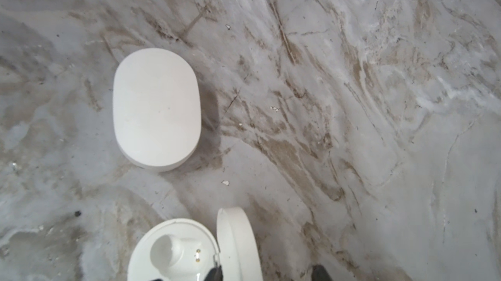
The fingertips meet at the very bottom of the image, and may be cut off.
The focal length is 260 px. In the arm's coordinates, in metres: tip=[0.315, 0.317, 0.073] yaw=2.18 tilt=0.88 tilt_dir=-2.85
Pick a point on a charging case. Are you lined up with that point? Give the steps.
Charging case: at (156, 85)
Going straight down, the gripper lands at: (259, 278)
Gap right in the image ≈ -0.047 m
Gap up in the image ≈ 0.080 m
Image right, in the arm's axes = (cos(yaw), sin(yaw)) = (cos(2.18), sin(2.18)) = (-0.572, 0.820)
Image up, in the arm's axes = (-sin(yaw), cos(yaw)) = (-0.820, -0.572)
Move = gap right × image right + gap up × image up = -0.047 × (-0.572, 0.820) + 0.080 × (-0.820, -0.572) = (-0.039, -0.084) m
New position = tip + move = (0.315, 0.317) + (-0.039, -0.084) = (0.276, 0.233) m
Length of the move = √((-0.039)² + (-0.084)²) = 0.093 m
Lined up (within 0.02 m)? 0.093 ≥ 0.02, so no
